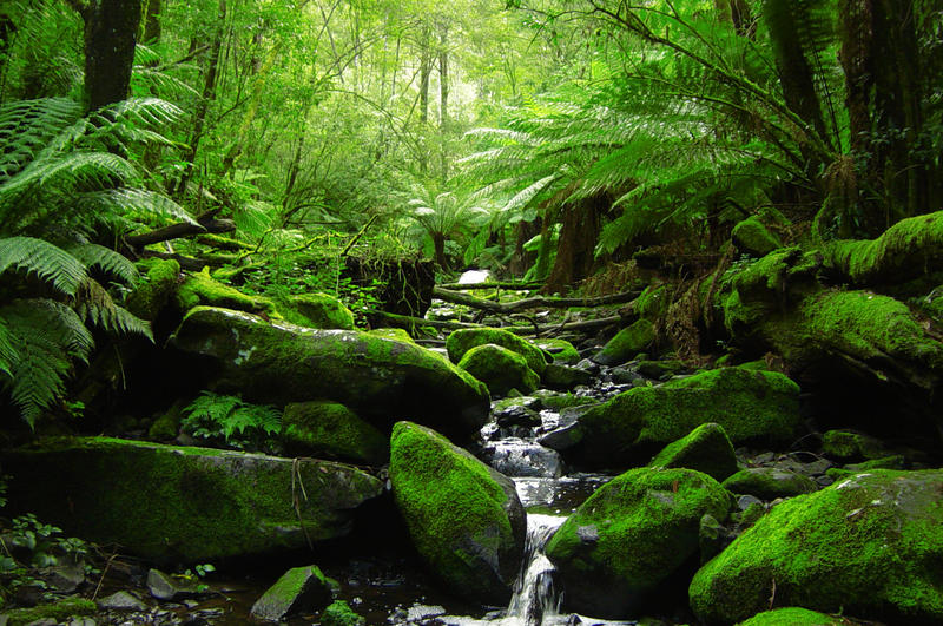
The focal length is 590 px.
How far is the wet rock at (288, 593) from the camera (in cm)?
227.5
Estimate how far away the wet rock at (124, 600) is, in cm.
210.0
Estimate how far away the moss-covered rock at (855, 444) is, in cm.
315.4
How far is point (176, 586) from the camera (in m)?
2.26
